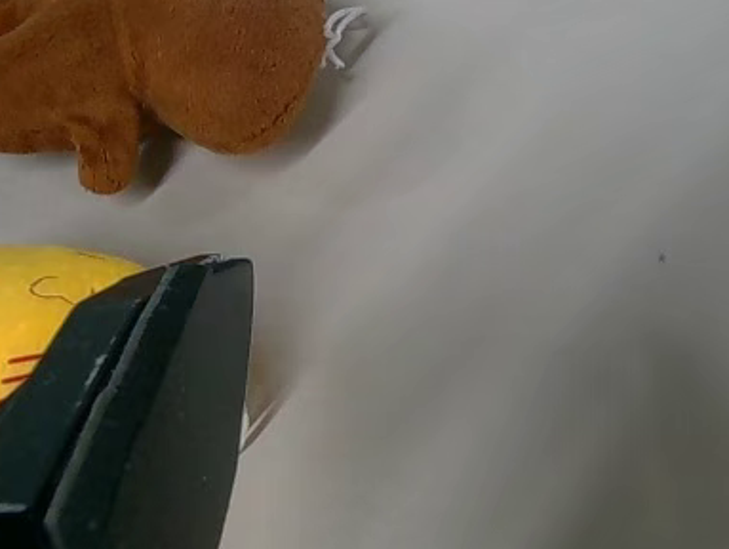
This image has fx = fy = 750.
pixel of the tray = Not found
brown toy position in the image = 145,42
